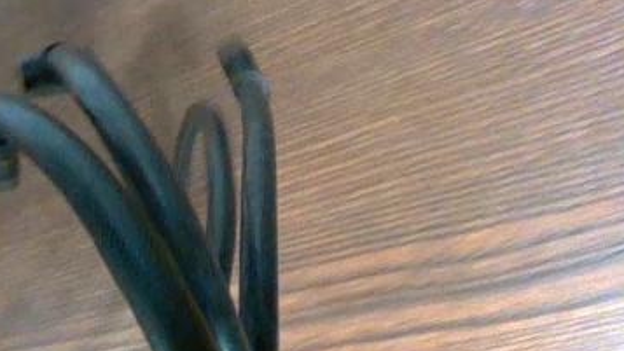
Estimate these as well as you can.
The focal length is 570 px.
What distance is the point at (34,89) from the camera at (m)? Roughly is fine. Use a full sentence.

The range from the camera to the point at (34,89) is 0.22 metres.

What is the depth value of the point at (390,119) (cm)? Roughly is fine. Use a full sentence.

From the lens, the point at (390,119) is about 19 centimetres away.

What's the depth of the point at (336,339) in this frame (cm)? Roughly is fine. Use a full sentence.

The z-distance from the camera to the point at (336,339) is 19 centimetres.

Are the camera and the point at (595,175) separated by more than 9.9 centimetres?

yes

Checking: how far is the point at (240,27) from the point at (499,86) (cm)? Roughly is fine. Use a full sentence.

The point at (240,27) and the point at (499,86) are 9 centimetres apart.

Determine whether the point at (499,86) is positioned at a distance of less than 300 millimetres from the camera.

yes

